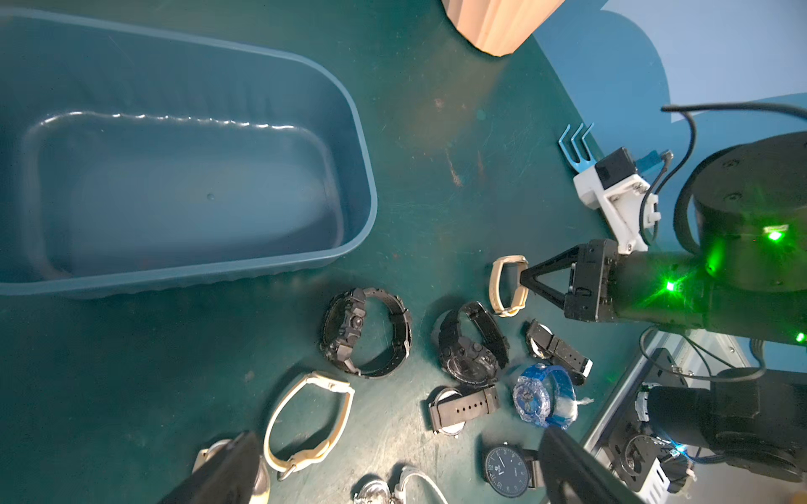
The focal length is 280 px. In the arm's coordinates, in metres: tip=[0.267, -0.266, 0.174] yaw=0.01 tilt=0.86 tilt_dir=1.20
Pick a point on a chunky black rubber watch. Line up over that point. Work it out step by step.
Chunky black rubber watch: at (346, 313)
Spot straight below the gripper: (323, 390)
Gap right in the image: about 0.006 m
Gap up in the image: about 0.054 m
Image right, in the arm's axes = (cos(yaw), sin(yaw)) = (cos(0.01), sin(0.01)) = (1.000, 0.010)
Image up, in the arm's axes = (-sin(yaw), cos(yaw)) = (-0.010, 1.000)
Move = gap right * image right + gap up * image up = 0.006 * (1.000, 0.010) + 0.054 * (-0.010, 1.000) = (0.005, 0.054) m
New position = tip + move = (0.267, -0.266) + (0.005, 0.054) = (0.272, -0.212) m
Distance to move = sqrt(0.005^2 + 0.054^2) = 0.054 m
Already lined up (within 0.02 m)? 0.054 >= 0.02, so no
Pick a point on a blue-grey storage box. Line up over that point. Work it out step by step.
Blue-grey storage box: at (186, 161)
Spot straight below the gripper: (323, 390)
Gap right in the image: about -0.125 m
Gap up in the image: about 0.169 m
Image right, in the arm's axes = (cos(yaw), sin(yaw)) = (cos(0.01), sin(0.01)) = (1.000, 0.010)
Image up, in the arm's axes = (-sin(yaw), cos(yaw)) = (-0.010, 1.000)
Move = gap right * image right + gap up * image up = -0.125 * (1.000, 0.010) + 0.169 * (-0.010, 1.000) = (-0.127, 0.168) m
New position = tip + move = (0.267, -0.266) + (-0.127, 0.168) = (0.140, -0.098) m
Distance to move = sqrt((-0.127)^2 + 0.168^2) = 0.211 m
Already lined up (within 0.02 m)? 0.211 >= 0.02, so no
